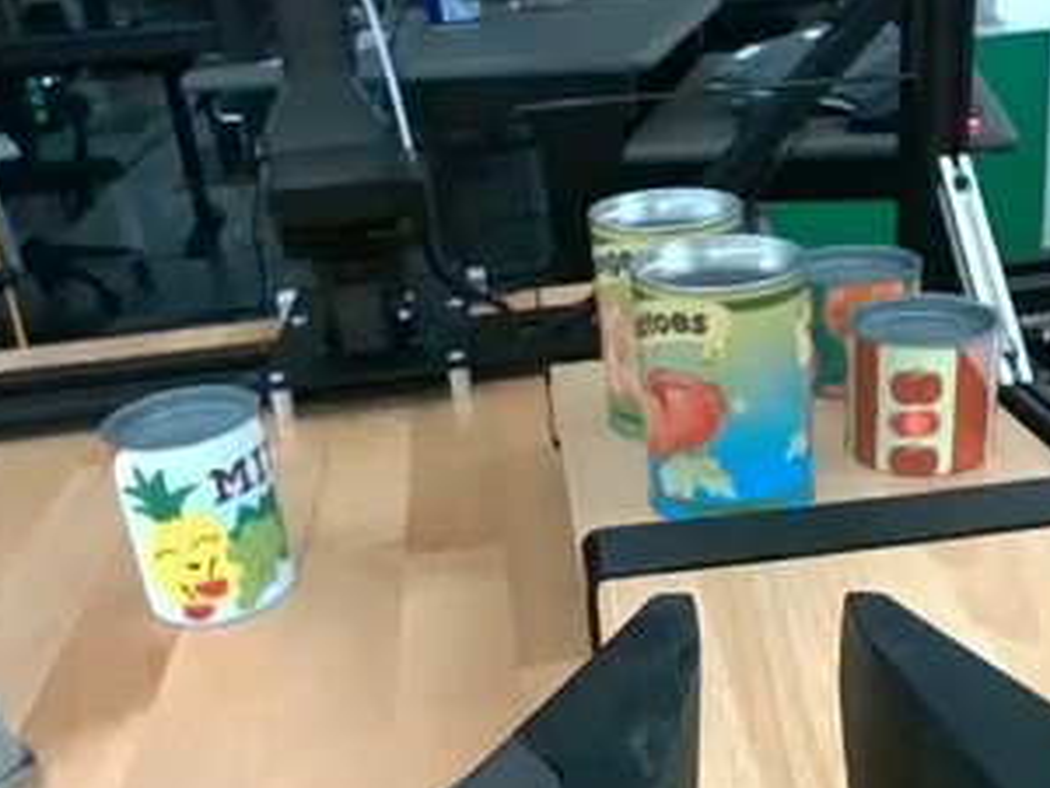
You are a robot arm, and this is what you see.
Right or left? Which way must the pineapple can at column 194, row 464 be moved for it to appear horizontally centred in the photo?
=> Right.
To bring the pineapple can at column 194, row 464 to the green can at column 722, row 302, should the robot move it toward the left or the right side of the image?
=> Right.
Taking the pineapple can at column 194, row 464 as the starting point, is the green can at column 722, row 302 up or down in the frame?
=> Up.
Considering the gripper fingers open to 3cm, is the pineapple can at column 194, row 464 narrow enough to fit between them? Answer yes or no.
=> No.
